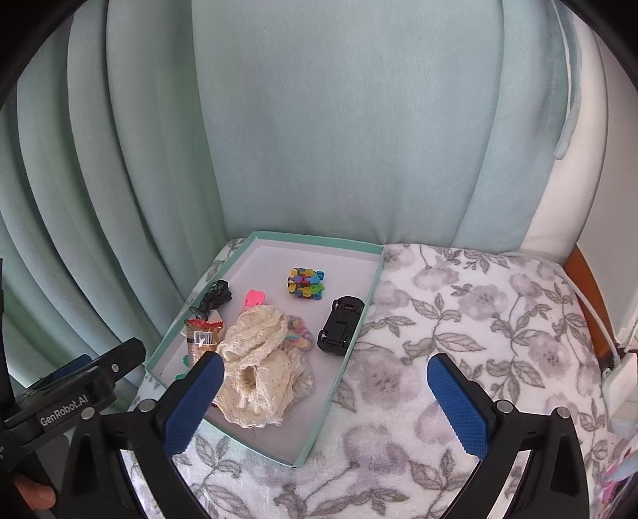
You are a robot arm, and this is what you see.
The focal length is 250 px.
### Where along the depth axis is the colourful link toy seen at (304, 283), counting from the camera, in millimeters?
302

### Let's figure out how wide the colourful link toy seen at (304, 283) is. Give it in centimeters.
4.7

